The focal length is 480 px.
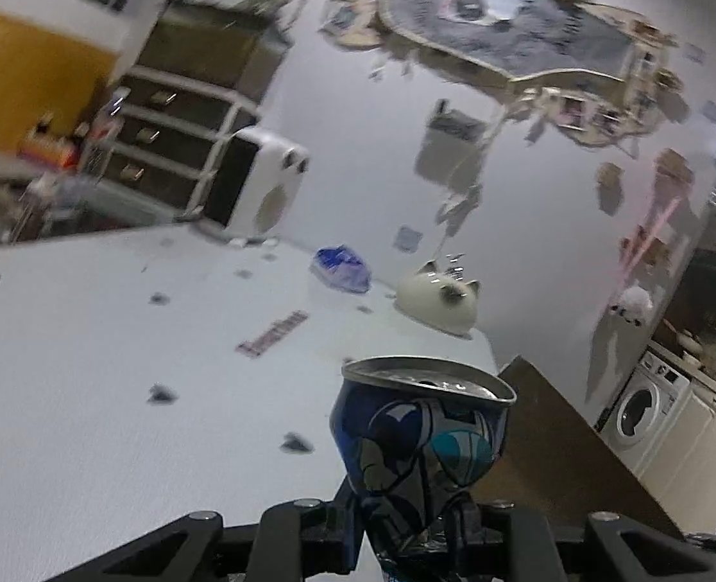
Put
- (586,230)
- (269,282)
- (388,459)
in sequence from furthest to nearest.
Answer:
(586,230) > (269,282) > (388,459)

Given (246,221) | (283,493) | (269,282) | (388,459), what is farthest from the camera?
(246,221)

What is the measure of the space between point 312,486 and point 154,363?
183 millimetres

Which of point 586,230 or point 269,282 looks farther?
point 586,230

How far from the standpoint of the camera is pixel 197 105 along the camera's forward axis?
3.172 feet

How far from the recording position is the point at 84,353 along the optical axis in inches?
14.28

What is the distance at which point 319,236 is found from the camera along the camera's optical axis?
1191 mm

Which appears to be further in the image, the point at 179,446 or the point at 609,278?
the point at 609,278

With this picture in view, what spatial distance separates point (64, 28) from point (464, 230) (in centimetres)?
118.7

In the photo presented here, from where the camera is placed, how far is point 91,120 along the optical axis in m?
1.221

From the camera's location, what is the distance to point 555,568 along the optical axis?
6.6cm

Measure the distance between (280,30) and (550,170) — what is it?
2.396ft

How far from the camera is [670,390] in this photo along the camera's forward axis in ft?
7.710

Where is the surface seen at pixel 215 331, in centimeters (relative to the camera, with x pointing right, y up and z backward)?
(-16.1, -4.1, -52.3)

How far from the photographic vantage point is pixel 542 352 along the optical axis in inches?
44.70

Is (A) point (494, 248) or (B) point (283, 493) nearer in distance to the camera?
(B) point (283, 493)

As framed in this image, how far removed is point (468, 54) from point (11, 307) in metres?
1.064

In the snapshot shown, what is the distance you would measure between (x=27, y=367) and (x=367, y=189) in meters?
0.944

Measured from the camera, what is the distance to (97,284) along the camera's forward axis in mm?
506

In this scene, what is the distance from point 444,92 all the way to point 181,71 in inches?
24.49

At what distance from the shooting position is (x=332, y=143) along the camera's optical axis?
45.46 inches

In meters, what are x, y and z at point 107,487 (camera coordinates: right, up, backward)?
(-0.152, -0.108, -0.239)

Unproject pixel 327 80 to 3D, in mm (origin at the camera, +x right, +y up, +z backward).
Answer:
(-86, 536, -1135)
